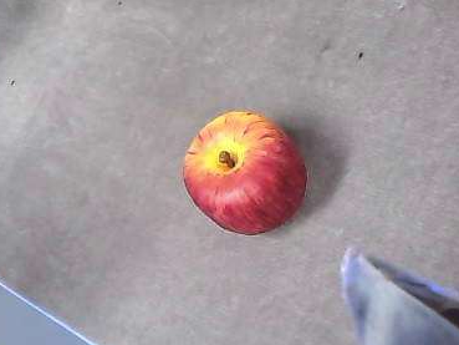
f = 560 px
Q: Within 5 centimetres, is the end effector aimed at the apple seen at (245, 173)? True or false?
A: False.
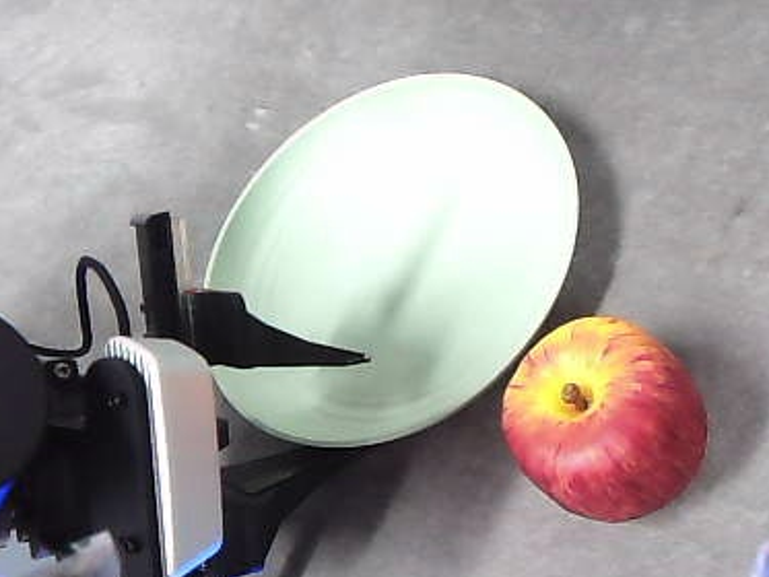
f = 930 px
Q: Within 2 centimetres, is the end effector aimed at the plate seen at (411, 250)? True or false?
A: False.
